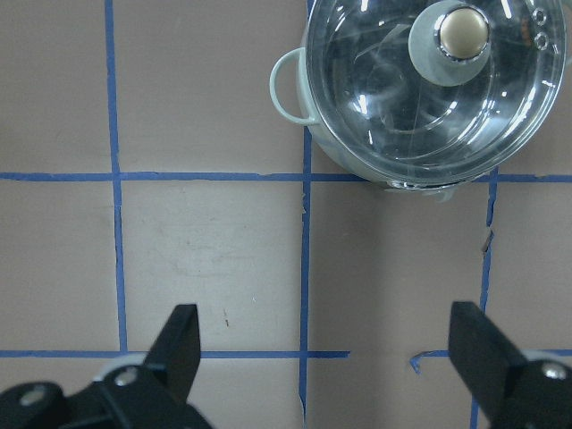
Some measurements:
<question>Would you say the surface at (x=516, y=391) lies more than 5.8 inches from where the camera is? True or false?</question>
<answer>false</answer>
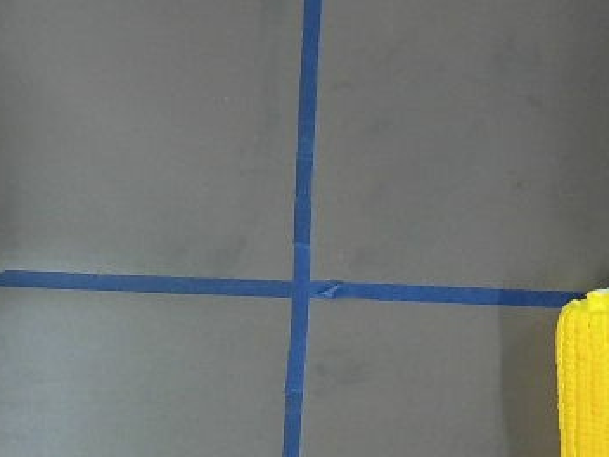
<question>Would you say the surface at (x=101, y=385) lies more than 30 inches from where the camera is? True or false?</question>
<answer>false</answer>
